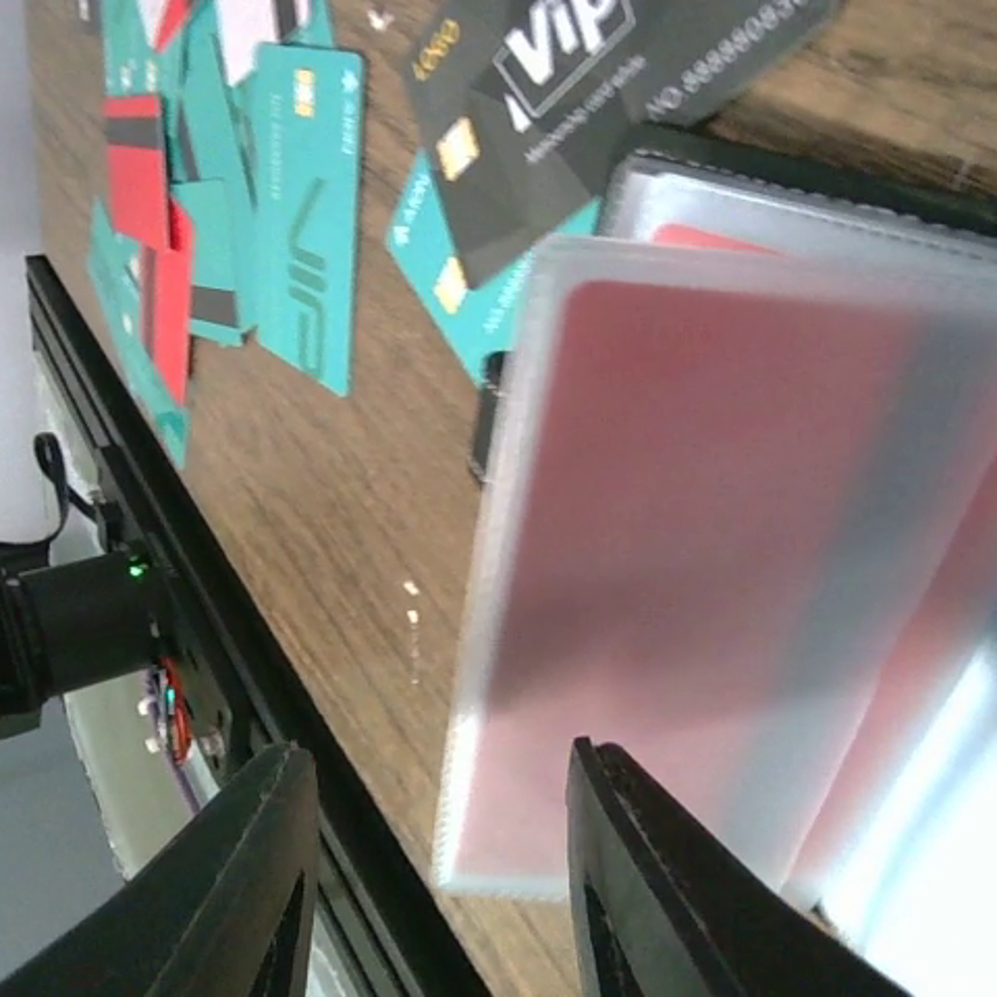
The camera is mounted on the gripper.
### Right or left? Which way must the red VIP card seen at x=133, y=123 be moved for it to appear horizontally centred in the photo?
right

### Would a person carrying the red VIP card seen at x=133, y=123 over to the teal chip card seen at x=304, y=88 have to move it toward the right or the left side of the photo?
right

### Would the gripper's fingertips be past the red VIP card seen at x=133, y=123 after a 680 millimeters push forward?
yes

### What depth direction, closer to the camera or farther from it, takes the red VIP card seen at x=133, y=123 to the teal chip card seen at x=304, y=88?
closer

